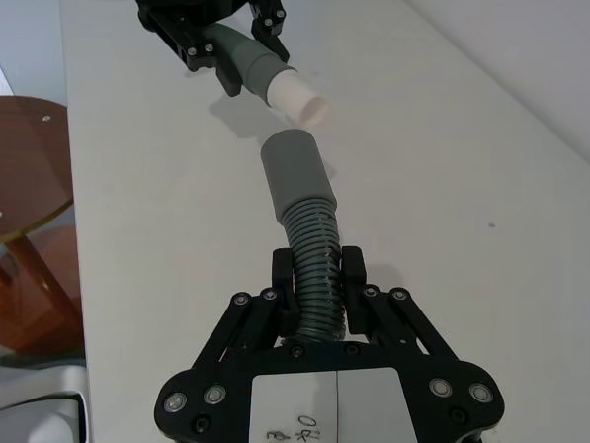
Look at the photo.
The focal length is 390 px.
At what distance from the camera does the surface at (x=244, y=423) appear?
I'd estimate 10.0 cm.
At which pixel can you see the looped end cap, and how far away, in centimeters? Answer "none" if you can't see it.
none
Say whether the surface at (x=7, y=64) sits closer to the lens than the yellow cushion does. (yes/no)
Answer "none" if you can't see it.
none
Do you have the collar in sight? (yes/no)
Yes
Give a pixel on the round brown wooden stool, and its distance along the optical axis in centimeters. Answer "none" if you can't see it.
(x=19, y=165), 73.3 cm
